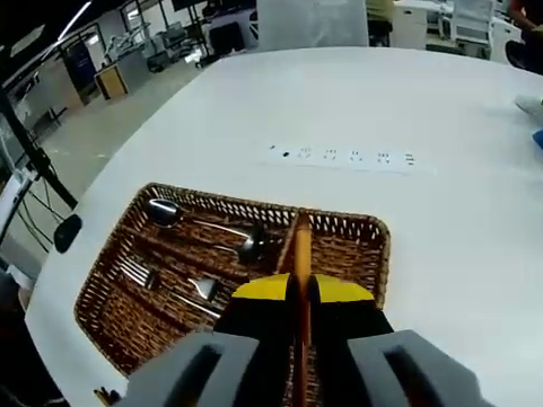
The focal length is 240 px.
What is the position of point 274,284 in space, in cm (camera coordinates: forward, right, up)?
(10.3, 0.1, -3.7)

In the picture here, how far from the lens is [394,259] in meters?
0.24

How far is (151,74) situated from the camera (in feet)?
14.17

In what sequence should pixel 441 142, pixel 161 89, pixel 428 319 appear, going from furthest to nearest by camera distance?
pixel 161 89 → pixel 441 142 → pixel 428 319

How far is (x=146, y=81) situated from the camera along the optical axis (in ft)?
13.40

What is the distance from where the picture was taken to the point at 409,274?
0.722 feet

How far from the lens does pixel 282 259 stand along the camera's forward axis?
223mm

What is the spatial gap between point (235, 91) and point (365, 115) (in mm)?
369

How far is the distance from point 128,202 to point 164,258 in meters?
0.19

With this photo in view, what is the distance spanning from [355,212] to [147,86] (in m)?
4.90

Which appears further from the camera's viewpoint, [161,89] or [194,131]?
[161,89]

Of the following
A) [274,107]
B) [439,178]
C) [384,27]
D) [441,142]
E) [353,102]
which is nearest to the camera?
[439,178]

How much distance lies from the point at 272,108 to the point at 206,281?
382mm

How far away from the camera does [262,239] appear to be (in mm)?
282

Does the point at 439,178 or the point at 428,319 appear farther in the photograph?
the point at 439,178

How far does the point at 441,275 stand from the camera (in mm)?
205

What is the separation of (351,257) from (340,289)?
162 millimetres

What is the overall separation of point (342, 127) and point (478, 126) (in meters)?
0.28

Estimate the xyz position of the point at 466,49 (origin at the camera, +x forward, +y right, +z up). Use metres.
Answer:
(1.355, 1.886, 1.462)

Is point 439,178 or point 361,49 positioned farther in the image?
point 361,49

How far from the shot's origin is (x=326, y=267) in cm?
24.8

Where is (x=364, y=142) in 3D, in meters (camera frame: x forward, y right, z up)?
(0.360, 0.151, 0.098)

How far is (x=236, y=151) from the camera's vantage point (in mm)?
422
